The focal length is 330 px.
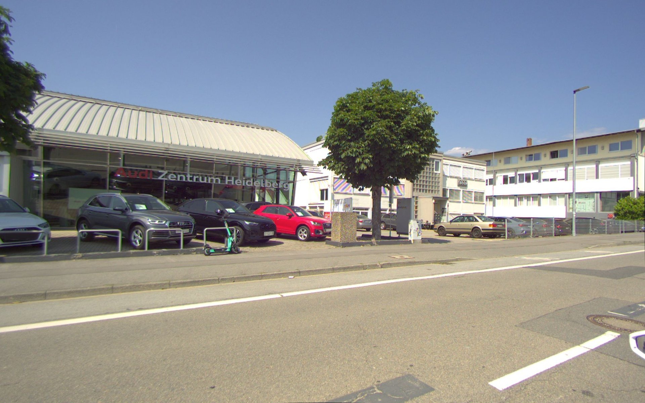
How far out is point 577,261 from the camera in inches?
400

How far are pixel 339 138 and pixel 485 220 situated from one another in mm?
11954

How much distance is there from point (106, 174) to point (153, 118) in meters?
5.18

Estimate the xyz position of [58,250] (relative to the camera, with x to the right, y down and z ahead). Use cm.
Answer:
(-736, 122, 914)

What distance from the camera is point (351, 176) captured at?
15622 millimetres

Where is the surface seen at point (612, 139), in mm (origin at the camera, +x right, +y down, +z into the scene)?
(36827, -7989, 42412)

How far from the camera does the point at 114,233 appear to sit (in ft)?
34.7

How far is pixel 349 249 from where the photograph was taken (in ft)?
38.2

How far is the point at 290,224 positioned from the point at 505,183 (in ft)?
159

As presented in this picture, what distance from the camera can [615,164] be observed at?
40.9m

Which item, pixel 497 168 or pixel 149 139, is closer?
pixel 149 139

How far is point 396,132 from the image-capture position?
13346mm

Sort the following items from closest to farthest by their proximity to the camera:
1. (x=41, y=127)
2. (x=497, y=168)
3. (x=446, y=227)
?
(x=41, y=127) → (x=446, y=227) → (x=497, y=168)

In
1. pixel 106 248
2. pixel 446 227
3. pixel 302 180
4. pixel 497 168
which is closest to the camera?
pixel 106 248

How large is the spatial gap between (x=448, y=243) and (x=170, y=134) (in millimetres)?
15278

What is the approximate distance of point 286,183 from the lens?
64.1 feet

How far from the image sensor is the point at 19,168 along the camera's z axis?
47.8 feet

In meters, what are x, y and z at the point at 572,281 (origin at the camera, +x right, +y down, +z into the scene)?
(5.22, 1.58, 6.97)

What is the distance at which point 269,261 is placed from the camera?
361 inches

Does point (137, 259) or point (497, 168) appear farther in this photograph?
point (497, 168)

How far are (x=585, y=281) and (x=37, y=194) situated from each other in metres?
21.9

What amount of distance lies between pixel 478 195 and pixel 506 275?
42762 mm
